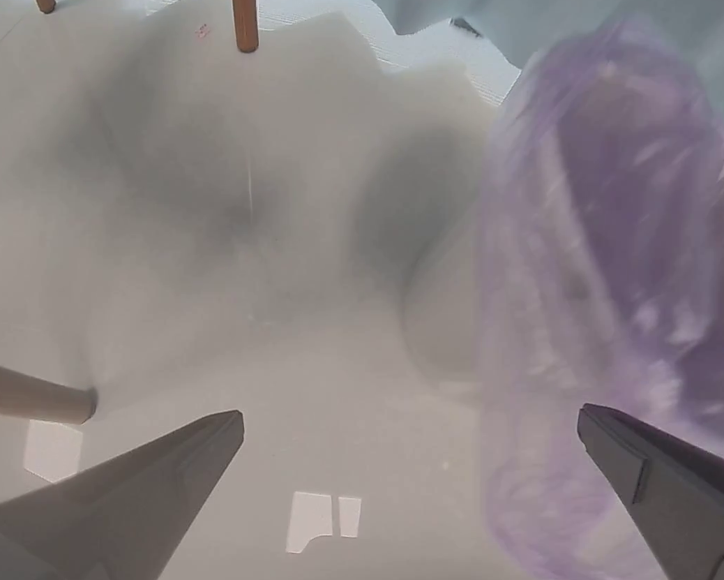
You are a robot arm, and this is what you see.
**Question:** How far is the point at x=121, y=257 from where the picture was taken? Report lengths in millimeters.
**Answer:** 300 mm

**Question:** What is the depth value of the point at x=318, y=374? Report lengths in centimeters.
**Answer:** 31.1 cm

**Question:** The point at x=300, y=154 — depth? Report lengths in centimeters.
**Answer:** 35.9 cm

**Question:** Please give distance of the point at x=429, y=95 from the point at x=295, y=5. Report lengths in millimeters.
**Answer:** 237 mm

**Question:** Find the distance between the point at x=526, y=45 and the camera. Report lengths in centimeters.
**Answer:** 37.7 cm

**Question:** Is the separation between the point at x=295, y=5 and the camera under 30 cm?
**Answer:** No

